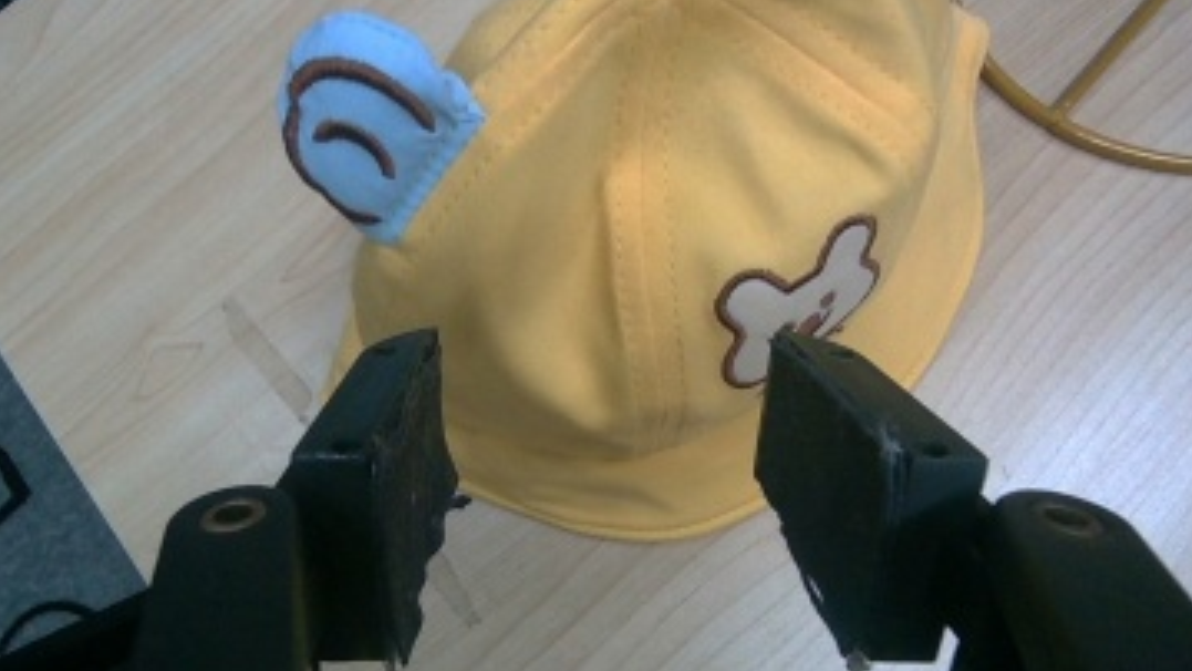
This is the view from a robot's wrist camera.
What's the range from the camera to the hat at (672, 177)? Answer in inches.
Somewhere near 6.1 inches.

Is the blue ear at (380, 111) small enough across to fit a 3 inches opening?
yes

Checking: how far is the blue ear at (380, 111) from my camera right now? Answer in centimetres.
Approximately 13.6 centimetres.

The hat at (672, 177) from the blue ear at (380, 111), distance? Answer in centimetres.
It's about 6.2 centimetres.

